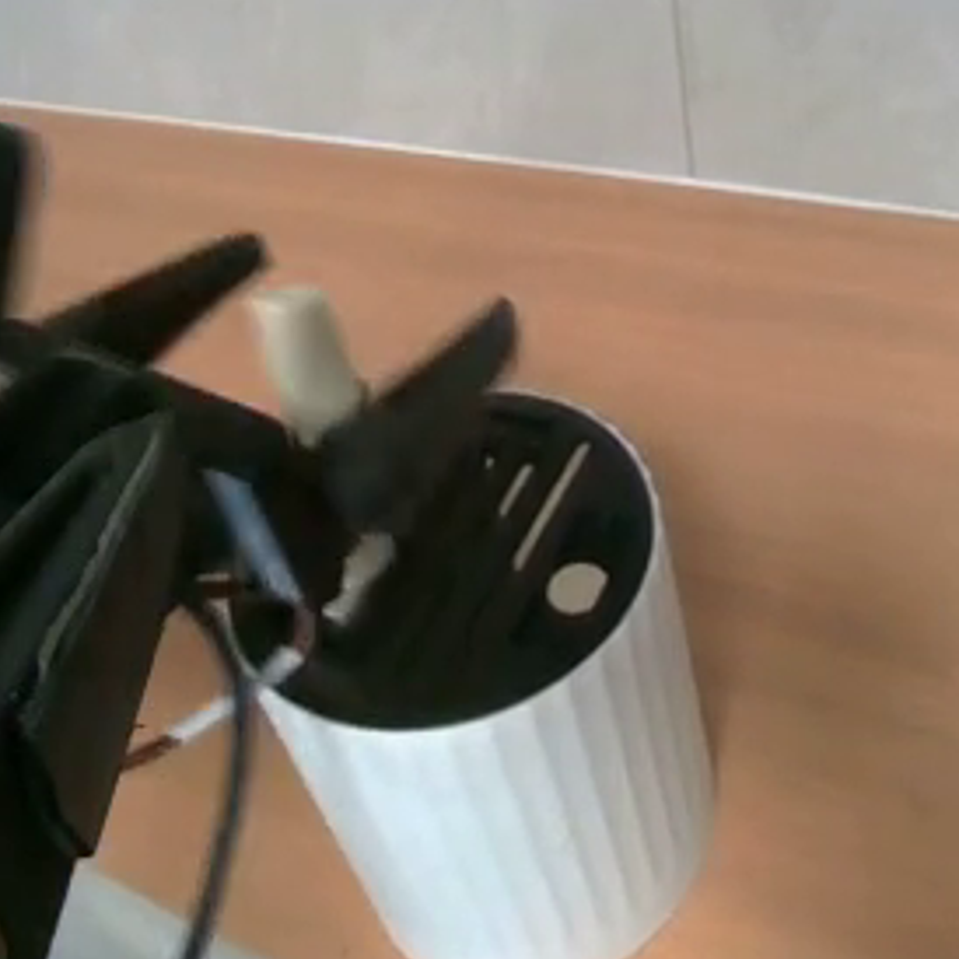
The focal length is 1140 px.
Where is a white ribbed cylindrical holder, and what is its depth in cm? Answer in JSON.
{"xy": [519, 820], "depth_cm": 36.7}
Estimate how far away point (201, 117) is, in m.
1.049
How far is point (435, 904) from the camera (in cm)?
40.7
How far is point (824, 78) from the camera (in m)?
0.754
